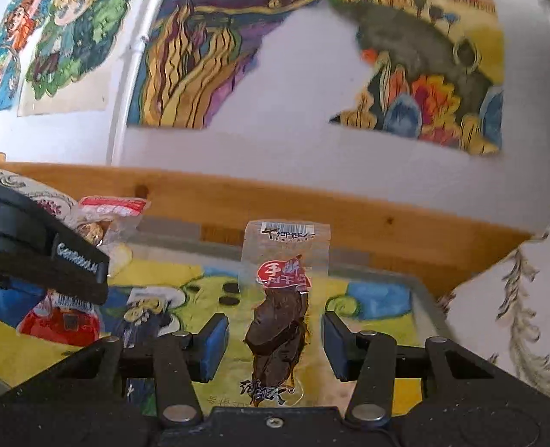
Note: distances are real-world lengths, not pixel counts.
The direct distance between the spot at column 324, row 195 and the spot at column 199, row 228 works out to 144 mm.
As the crow flies, the spot at column 215, row 277 to the spot at column 474, row 50 is 460 mm.
The image puts the spot at column 249, row 94 at a depth of 404 mm.
The distance from the camera to the spot at column 324, row 195 is 332 mm.
